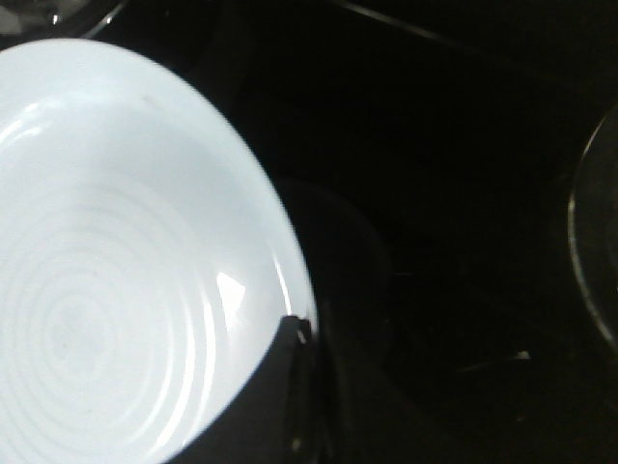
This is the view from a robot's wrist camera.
> how far between the spot at (432, 351) and the spot at (128, 264)
In centimeters, please. Round it. Just the number.
14
> what depth is the spot at (353, 161) at
In centimeters, please. Round it. Just the number.
23
> Work out which of the spot at (171, 174) and the spot at (491, 381) is closer to the camera.
spot at (171, 174)
> Estimate how far from the lens the spot at (117, 285) is. In centimeters, please. Round it. Just the number.
14
> Quick check: how far is the spot at (491, 381) from the spot at (117, 285)? In centimeters, please. Round it. Just the number.
16
> how far the spot at (597, 400) from the spot at (171, 174)
In centimeters, please. Round it. Just the number.
20
> Would you say the spot at (597, 400) or the spot at (128, 264) is farther from the camera?
spot at (597, 400)
